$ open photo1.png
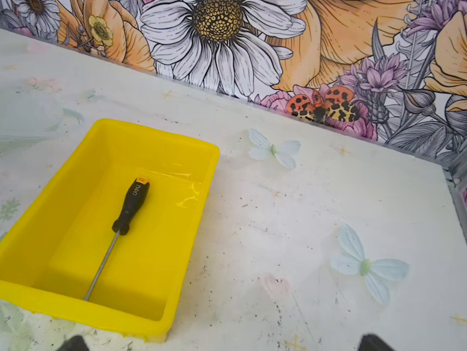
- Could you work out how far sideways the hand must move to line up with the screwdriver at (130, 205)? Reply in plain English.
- The horizontal offset in the image from the tool tip to the screwdriver at (130, 205) is 12.0 centimeters to the left.
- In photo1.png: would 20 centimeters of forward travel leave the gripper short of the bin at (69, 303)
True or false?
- false
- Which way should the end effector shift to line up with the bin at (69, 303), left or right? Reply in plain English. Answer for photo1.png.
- With the gripper as reference, the bin at (69, 303) sits to the left.
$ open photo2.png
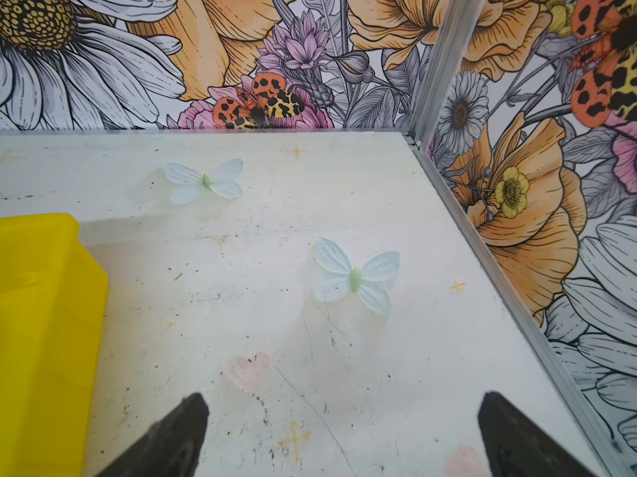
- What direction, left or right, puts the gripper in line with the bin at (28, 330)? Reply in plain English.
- Measured against the claw, the bin at (28, 330) lies left.
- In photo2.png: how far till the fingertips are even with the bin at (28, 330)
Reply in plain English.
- The approach-axis offset between the TCP and the bin at (28, 330) is 7.0 centimeters.
